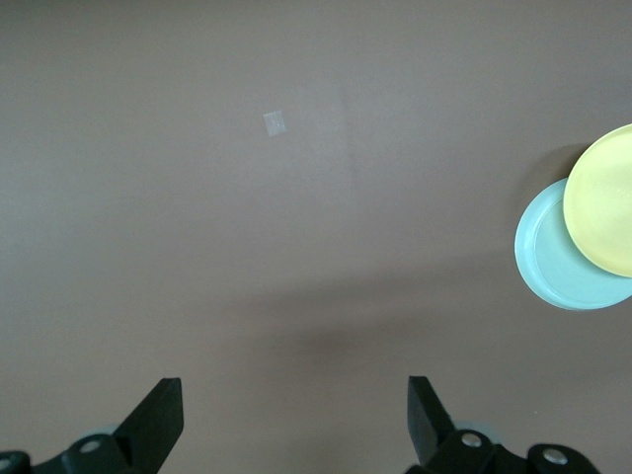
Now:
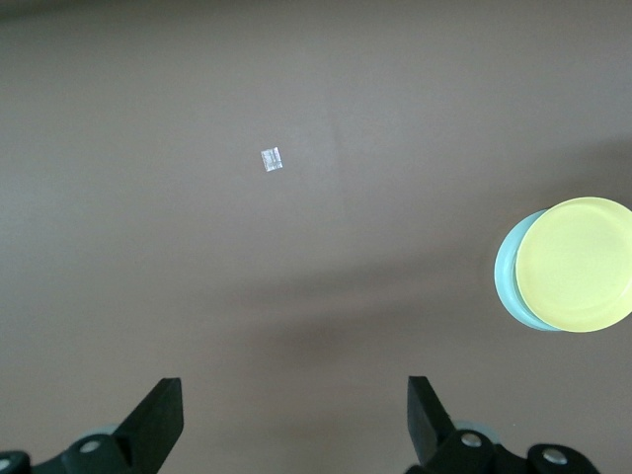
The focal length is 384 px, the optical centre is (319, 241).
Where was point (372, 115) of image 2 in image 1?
[383, 75]
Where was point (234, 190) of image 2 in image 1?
[235, 155]
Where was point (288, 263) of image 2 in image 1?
[291, 234]
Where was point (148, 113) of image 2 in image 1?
[146, 73]
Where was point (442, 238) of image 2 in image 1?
[457, 210]
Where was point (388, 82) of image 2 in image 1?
[400, 39]
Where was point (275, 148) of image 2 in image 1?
[278, 111]
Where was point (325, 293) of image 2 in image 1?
[330, 268]
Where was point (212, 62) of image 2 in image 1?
[213, 19]
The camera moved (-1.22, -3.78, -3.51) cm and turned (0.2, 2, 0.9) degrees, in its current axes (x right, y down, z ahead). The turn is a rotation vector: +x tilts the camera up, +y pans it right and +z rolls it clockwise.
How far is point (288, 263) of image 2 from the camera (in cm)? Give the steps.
In image 1: (291, 234)
Lens distortion: small
With the camera's turn undone = (291, 234) rotated by (-0.2, -2, -0.9) degrees = (277, 236)
Parallax in y = 236 - 263 = -27 px
Pixels from centre = 236 - 241 = -5 px
Depth = (focal length * move down - pixels from centre * move ahead) / parallax = (384 * (-3.78) - (-5) * (-3.51)) / (-27) = (-1451.52 - 17.55) / (-27) = -1469.07 / (-27) = 54.4 cm
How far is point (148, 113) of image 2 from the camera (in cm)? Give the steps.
In image 1: (146, 73)
Lens distortion: small
With the camera's turn undone = (146, 73) rotated by (-0.2, -2, -0.9) degrees = (127, 75)
Parallax in y = 75 - 113 = -38 px
Pixels from centre = 75 - 241 = -166 px
Depth = (focal length * move down - pixels from centre * move ahead) / parallax = (384 * (-3.78) - (-166) * (-3.51)) / (-38) = (-1451.52 - 582.66) / (-38) = -2034.18 / (-38) = 53.5 cm
